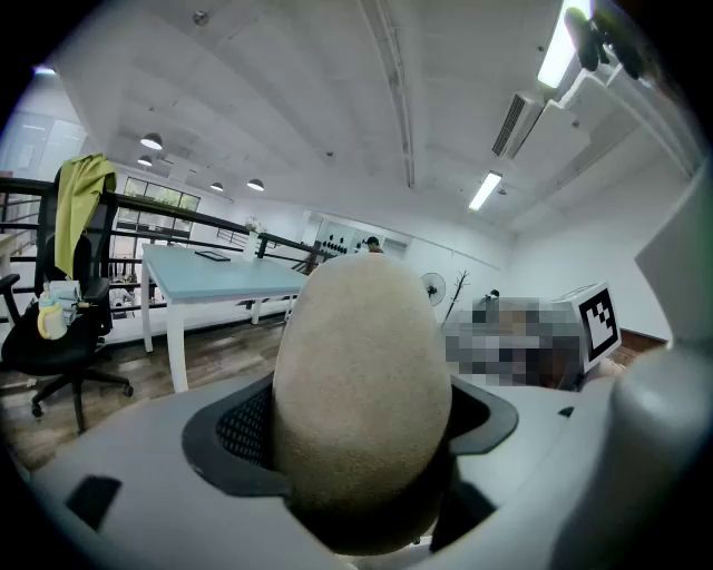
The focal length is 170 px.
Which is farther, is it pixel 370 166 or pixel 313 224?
pixel 313 224

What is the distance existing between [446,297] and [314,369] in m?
4.171

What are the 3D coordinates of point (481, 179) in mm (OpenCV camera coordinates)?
(2431, -2072, 2490)

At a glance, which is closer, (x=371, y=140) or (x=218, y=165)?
(x=371, y=140)

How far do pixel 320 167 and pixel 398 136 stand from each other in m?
2.965

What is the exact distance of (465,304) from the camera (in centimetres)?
351.4

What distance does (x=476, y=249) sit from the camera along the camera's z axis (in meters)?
3.490

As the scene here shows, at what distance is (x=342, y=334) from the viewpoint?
0.078m

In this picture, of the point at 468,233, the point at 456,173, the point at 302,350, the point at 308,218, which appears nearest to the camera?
the point at 302,350

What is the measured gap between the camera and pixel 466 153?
2096 mm

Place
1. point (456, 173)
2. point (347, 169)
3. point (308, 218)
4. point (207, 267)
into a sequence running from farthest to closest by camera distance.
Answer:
point (308, 218) → point (347, 169) → point (456, 173) → point (207, 267)

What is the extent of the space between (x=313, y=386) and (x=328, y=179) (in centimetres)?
552.0

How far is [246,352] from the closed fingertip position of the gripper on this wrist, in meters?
1.629

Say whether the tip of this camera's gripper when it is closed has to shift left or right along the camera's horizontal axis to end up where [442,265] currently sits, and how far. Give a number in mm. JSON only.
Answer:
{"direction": "right", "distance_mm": 2049}

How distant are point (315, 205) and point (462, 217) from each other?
13.199 ft

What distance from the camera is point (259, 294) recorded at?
2.459ft

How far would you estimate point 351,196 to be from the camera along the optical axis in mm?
4351

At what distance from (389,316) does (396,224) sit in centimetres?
439.2

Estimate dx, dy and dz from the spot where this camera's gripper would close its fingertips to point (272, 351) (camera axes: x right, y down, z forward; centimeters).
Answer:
(-80.7, 56.6, 134.5)

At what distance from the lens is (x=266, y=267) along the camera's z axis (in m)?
1.232

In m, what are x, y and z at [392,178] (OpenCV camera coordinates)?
(0.974, -2.889, 4.001)

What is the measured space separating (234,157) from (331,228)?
4.110m

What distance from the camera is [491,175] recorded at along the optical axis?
167.8 centimetres

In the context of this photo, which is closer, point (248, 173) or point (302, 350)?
point (302, 350)

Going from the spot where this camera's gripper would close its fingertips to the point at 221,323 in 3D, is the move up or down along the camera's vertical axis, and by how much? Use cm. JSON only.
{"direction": "down", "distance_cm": 31.0}

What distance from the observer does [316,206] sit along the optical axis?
15.159 feet

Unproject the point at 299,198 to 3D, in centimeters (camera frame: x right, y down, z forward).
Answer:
(-176.3, -272.1, 471.9)
